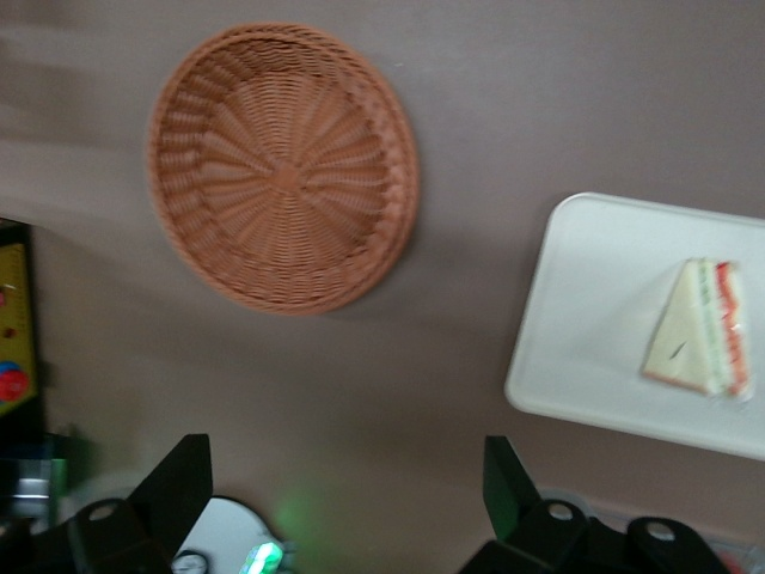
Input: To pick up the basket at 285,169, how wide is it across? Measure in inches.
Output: Side to side, the width of the basket at 285,169 is about 11.4 inches.
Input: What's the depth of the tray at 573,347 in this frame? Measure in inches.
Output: Relative to the camera, the tray at 573,347 sits at a depth of 21.2 inches.
